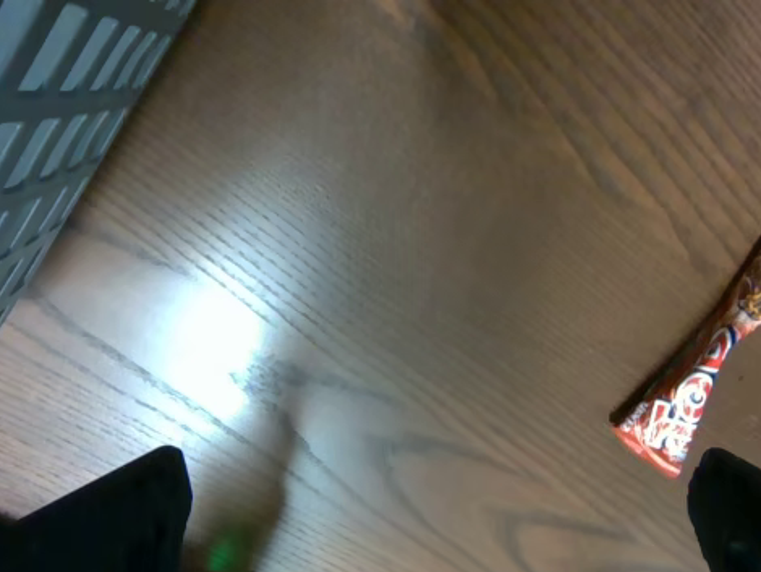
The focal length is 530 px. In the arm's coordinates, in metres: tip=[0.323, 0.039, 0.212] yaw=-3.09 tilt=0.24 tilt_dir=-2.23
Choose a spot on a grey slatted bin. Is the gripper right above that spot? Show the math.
Grey slatted bin: pixel (36, 67)
Going straight down, the gripper lands at: (376, 246)
Error right in the image ≈ -0.101 m
Error up in the image ≈ 0.078 m
Image right, in the arm's axes = (cos(yaw), sin(yaw)) = (cos(-3.09), sin(-3.09)) = (-0.999, -0.052)
Image up, in the arm's axes = (-sin(yaw), cos(yaw)) = (0.052, -0.999)
Move = error right * image right + error up * image up = -0.101 * (-0.999, -0.052) + 0.078 * (0.052, -0.999) = (0.105, -0.073) m
New position = tip + move = (0.323, 0.039) + (0.105, -0.073) = (0.428, -0.034) m
Distance to move = sqrt(0.105^2 + (-0.073)^2) = 0.128 m
Lined up (within 0.02 m)? 0.128 >= 0.02, so no
